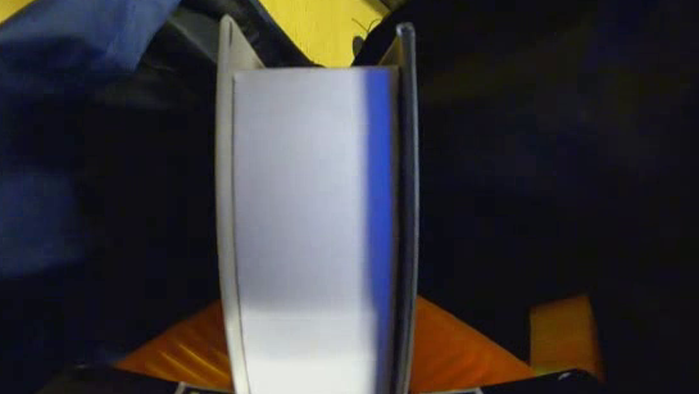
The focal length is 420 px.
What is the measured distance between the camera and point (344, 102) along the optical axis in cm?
7.2

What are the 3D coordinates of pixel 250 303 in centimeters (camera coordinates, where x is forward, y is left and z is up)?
(7.8, 1.9, -2.5)

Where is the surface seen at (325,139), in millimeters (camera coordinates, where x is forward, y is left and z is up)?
(73, 4, 12)

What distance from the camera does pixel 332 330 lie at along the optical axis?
0.263 feet

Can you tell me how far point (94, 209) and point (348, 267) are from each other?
114 millimetres

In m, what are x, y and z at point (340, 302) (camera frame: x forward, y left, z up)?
(0.079, 0.002, -0.024)

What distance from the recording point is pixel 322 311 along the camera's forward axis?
7.9 centimetres

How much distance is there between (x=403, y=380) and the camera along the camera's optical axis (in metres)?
0.08

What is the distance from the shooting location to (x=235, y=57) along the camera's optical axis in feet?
0.24

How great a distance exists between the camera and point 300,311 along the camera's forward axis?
7.9cm

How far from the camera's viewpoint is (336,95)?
7.2 cm

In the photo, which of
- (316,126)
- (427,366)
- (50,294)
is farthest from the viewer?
(50,294)

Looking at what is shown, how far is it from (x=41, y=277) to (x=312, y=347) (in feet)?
0.37

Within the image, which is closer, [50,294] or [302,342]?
[302,342]

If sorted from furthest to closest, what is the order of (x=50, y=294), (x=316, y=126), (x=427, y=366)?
(x=50, y=294), (x=427, y=366), (x=316, y=126)

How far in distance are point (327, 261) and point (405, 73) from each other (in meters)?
0.04

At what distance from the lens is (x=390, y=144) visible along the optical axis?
74 millimetres

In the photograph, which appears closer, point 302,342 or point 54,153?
point 302,342

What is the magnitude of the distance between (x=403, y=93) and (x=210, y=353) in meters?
0.09

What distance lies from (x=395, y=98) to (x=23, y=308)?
0.15 meters

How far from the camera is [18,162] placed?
0.11 m
